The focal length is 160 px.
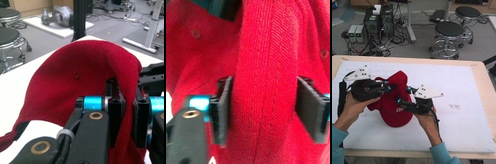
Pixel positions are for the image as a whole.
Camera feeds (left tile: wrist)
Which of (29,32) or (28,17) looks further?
(28,17)

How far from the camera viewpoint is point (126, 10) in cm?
355.3

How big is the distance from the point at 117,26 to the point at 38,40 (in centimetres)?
141.4

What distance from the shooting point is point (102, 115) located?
2.79 inches

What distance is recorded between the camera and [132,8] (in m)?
3.760

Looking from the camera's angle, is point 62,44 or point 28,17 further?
point 28,17

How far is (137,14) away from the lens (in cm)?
343.0

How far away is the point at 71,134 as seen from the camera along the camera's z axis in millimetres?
70

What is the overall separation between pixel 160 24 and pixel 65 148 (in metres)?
2.230

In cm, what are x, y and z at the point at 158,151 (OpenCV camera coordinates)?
(3.6, 3.2, 6.9)

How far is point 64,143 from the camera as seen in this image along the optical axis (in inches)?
2.59

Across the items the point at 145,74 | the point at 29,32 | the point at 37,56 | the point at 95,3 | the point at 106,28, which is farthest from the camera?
the point at 95,3

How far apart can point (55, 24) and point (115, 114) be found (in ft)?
8.788

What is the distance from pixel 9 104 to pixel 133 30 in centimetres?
267.0

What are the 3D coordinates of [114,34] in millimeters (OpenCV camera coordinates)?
(520, -763, 2501)

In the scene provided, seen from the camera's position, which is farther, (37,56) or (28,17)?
(28,17)

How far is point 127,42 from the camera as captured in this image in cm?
226.2

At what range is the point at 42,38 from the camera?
2.228 meters

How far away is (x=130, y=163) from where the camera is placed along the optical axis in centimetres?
8.3

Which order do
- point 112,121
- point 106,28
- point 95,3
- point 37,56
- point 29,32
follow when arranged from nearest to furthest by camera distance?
point 112,121 → point 37,56 → point 29,32 → point 106,28 → point 95,3

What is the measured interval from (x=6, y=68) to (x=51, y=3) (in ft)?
7.201

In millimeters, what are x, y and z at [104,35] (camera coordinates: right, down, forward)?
(345, -714, 2441)

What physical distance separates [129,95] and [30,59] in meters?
1.855
